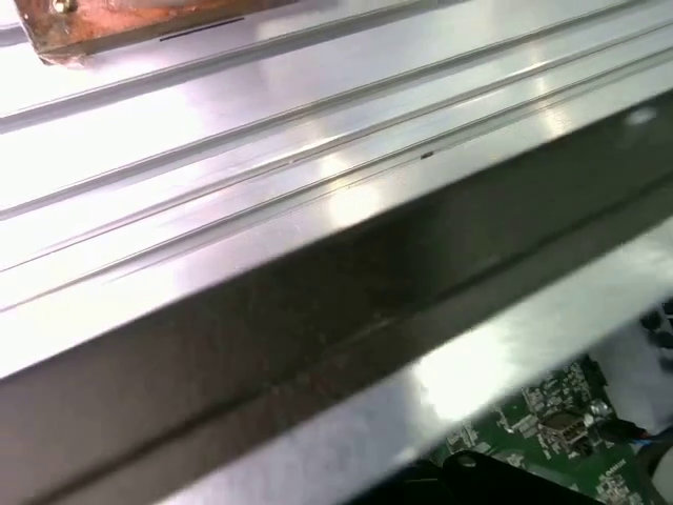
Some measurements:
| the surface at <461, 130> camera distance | 0.241 meters. |
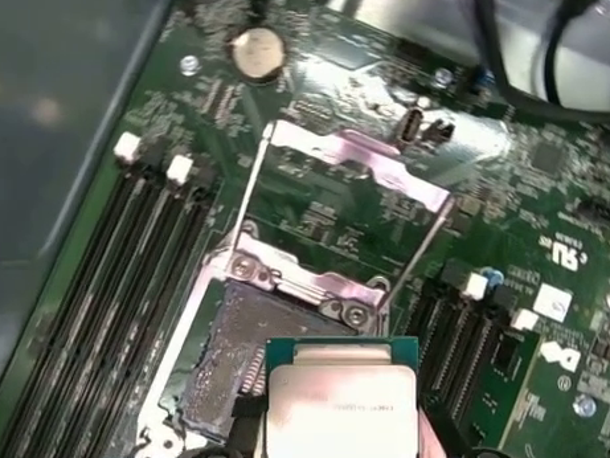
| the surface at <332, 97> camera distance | 0.207 meters. |
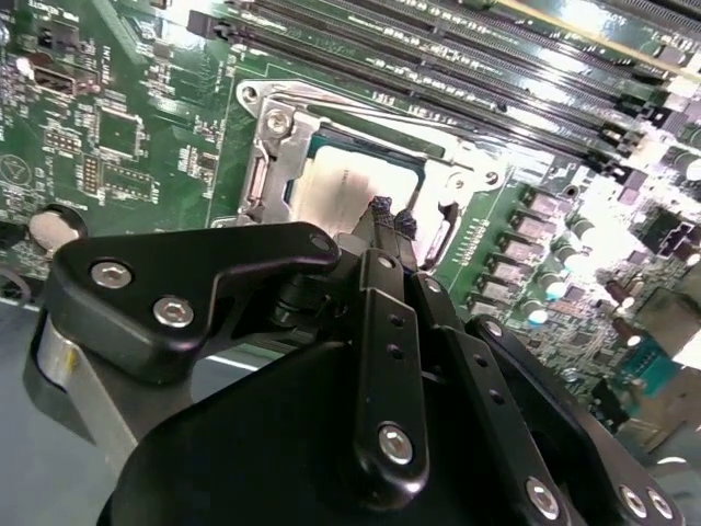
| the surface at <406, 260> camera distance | 0.134 meters. |
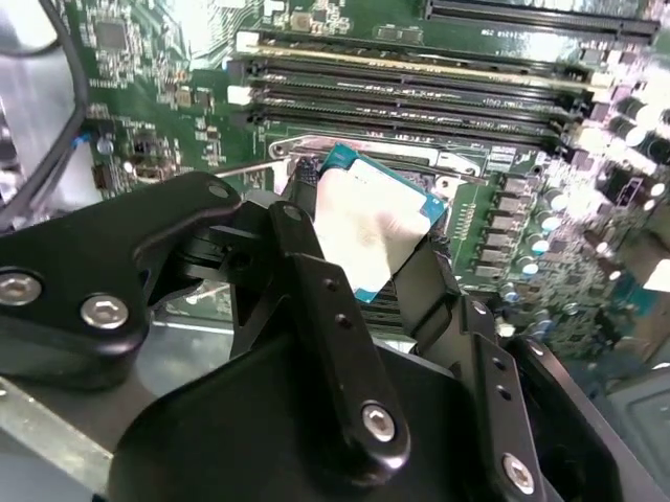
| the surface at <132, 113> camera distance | 0.198 meters. |
